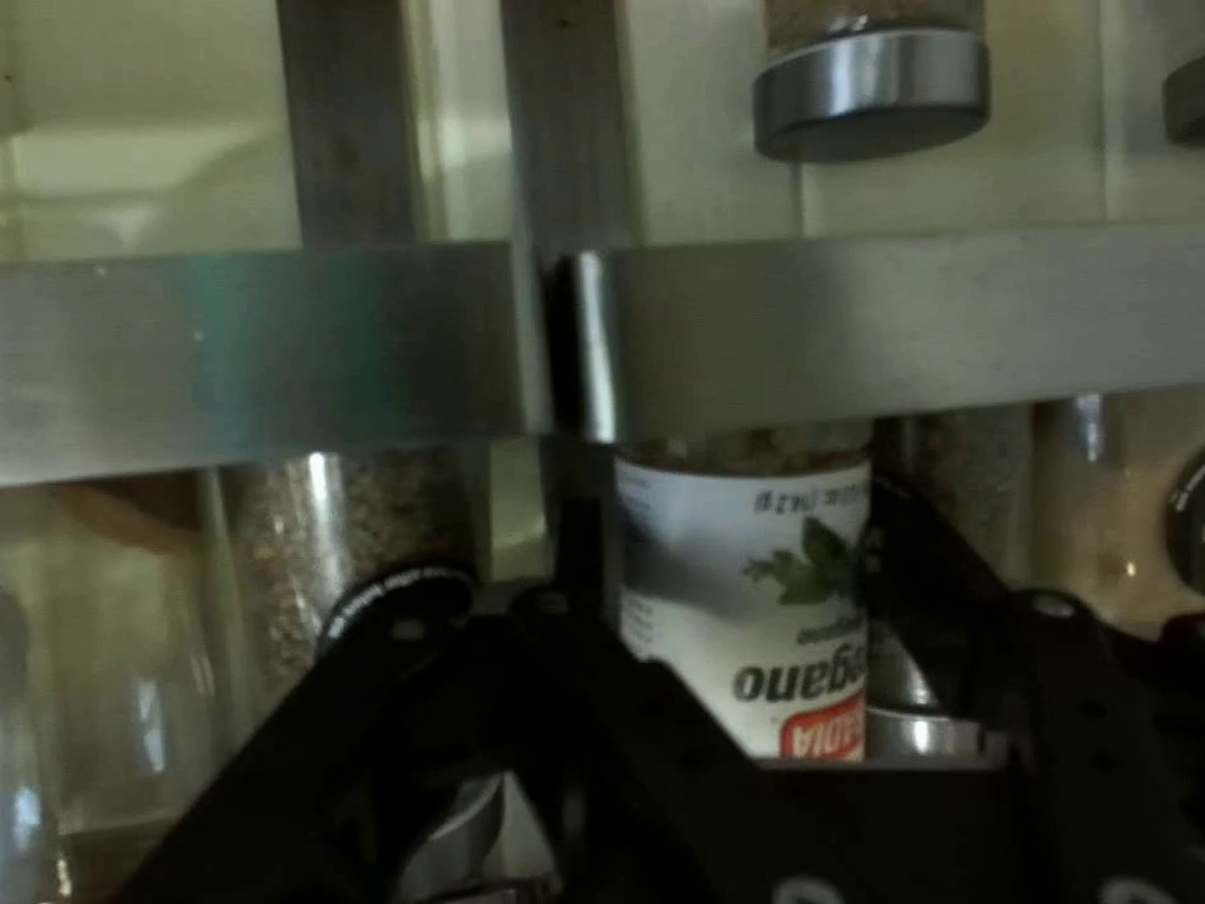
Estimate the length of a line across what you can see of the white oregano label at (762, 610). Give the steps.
Physical size ≈ 3.9 cm
Edge pixels: (622, 610), (863, 611)
Size in pixels = √((863 − 622)² + (611 − 610)²) = 241 px
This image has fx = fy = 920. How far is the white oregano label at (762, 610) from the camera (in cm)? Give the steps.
Depth = focal length × physical size / size in pixels = 920 × 3.9 / 241 = 14.9 cm
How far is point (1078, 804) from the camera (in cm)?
7.9
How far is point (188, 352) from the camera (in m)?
0.106
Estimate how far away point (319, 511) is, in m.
0.135
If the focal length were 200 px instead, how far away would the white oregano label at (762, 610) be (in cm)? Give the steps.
Depth = focal length × physical size / size in pixels = 200 × 3.9 / 241 = 3.2 cm
